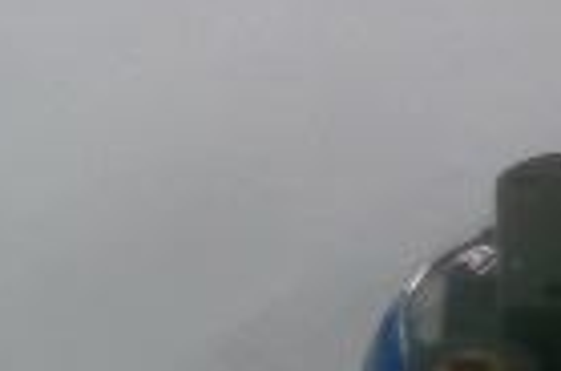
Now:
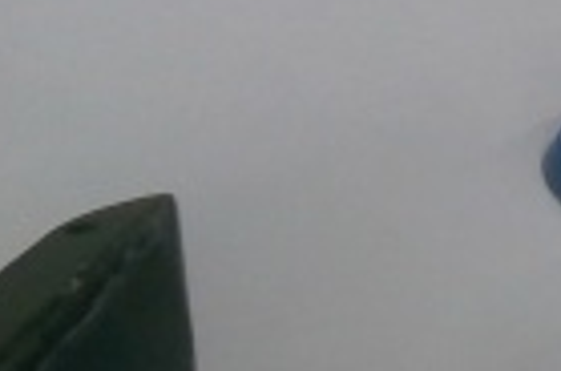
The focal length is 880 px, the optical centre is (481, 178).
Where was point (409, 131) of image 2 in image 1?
[149, 354]
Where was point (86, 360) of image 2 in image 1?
on the gripper
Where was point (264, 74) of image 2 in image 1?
out of view
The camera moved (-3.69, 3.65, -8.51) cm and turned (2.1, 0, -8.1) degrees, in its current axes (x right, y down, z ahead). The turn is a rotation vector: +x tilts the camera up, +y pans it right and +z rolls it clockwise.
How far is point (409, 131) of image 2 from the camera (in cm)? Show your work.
Match in image 1: (149, 354)
Lens distortion: small
Without the rotation = (149, 354) rotated by (-2.1, 0, 8.1) degrees = (123, 339)
Parallax in x = 123 − 409 = -286 px
Pixels from centre = 123 − 481 = -358 px
Depth = (focal length × move right − pixels from centre × move ahead) ÷ parallax = (880 × (-3.69) − (-358) × (-8.51)) ÷ (-286) = (-3247.2 − 3046.58) ÷ (-286) = -6293.78 ÷ (-286) = 22.0 cm
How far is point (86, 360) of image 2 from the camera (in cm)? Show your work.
Match in image 1: it moves with the camera, so can't triangulate
Estimated depth ≈ 7.3 cm
